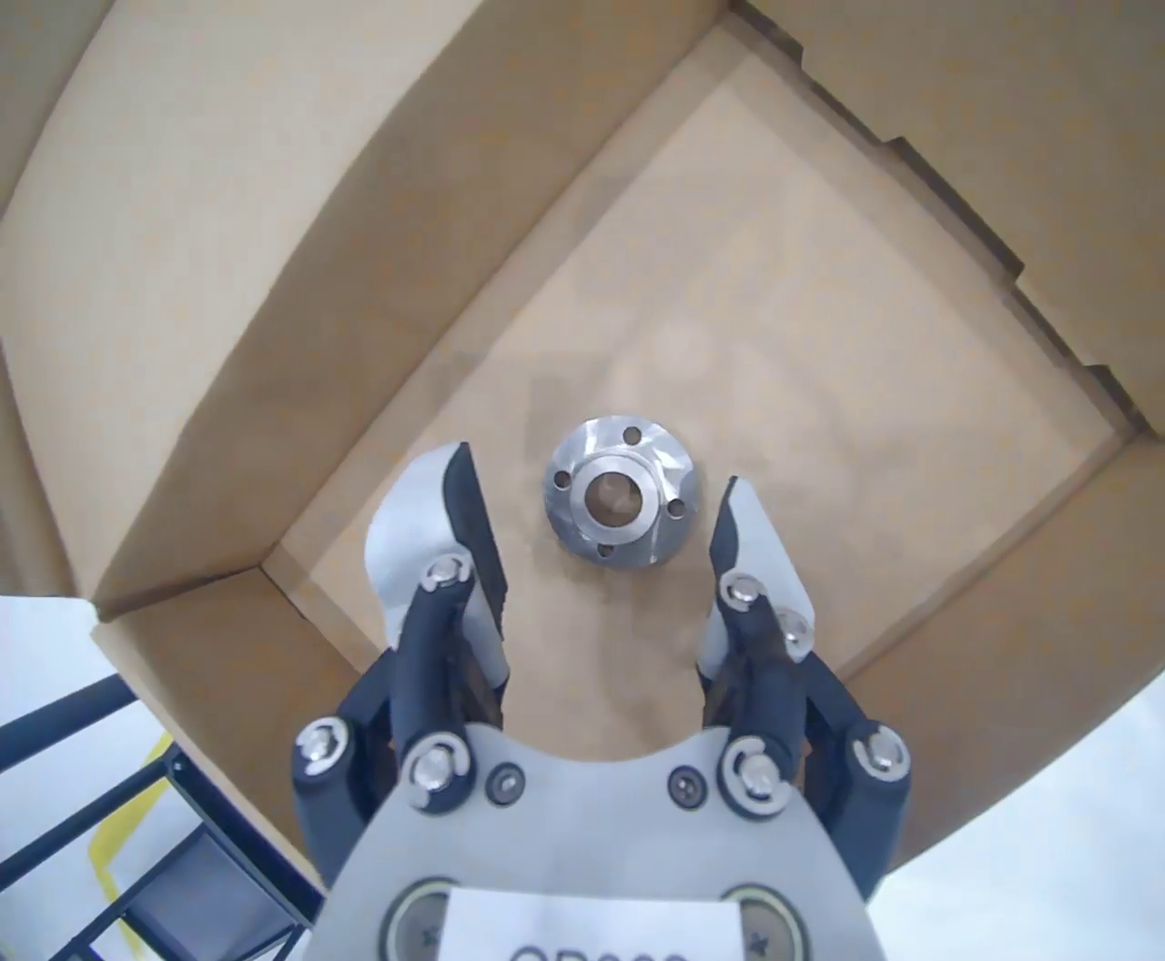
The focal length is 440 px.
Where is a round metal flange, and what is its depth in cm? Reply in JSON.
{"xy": [623, 501], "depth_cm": 15.2}
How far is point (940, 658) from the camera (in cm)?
13.3
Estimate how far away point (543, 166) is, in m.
0.13
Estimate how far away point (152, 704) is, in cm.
11.4
